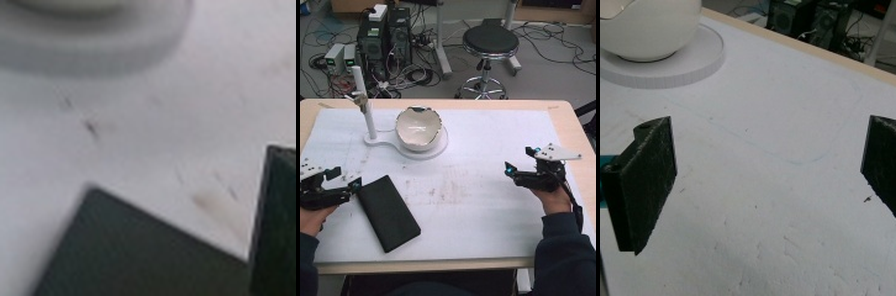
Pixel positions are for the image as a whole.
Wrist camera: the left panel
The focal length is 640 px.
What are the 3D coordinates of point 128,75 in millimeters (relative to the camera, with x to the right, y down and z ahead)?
(-10, -32, 299)

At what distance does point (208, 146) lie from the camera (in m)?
0.278

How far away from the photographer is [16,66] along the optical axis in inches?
10.67

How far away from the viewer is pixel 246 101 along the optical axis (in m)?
0.315

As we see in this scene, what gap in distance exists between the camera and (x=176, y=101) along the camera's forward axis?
0.967 feet

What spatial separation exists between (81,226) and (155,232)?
0.94 inches

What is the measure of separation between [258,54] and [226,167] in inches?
4.09

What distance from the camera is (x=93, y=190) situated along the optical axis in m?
0.206

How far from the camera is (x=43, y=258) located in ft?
0.657

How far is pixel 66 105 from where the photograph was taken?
0.266m

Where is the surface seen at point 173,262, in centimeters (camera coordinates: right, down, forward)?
(0.6, 3.3, 19.6)

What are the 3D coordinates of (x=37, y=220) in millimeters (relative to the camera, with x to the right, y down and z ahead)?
(-37, 24, 212)

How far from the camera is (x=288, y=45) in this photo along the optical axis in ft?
1.227

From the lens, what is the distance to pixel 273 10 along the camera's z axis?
1.329 feet
